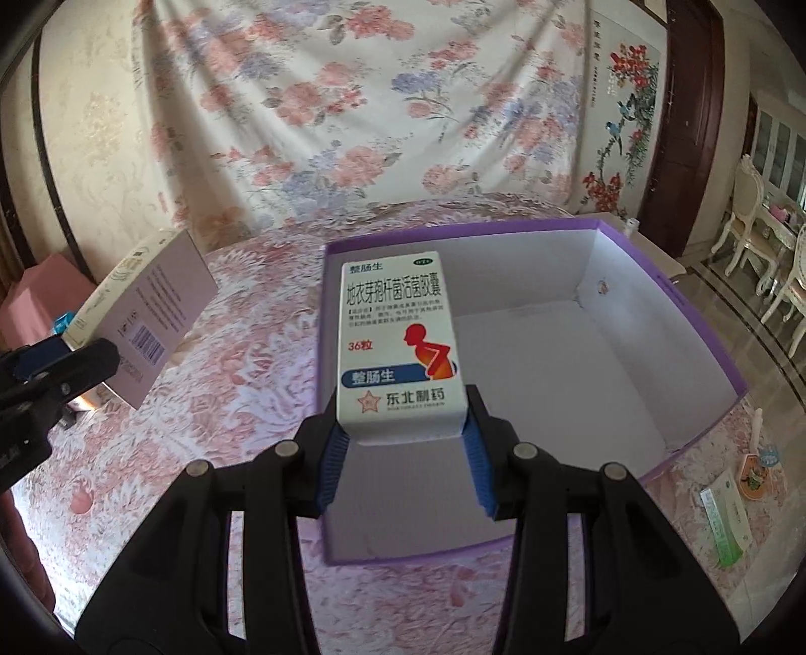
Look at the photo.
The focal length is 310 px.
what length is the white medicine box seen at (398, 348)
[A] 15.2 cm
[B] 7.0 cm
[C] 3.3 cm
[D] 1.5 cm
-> B
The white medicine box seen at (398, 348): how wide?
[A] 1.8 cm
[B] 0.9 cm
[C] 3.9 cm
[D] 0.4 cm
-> C
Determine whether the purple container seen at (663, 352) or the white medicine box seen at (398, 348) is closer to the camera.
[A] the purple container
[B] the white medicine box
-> B
